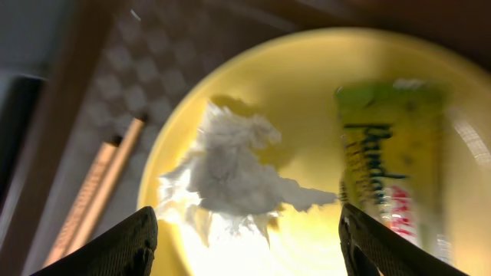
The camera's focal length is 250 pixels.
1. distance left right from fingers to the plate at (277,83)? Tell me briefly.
Maybe 1.7 cm right.
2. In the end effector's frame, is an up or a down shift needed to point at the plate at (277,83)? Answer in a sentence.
Go up.
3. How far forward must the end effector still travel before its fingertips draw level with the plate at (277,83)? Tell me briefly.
5.1 cm from the fingertips.
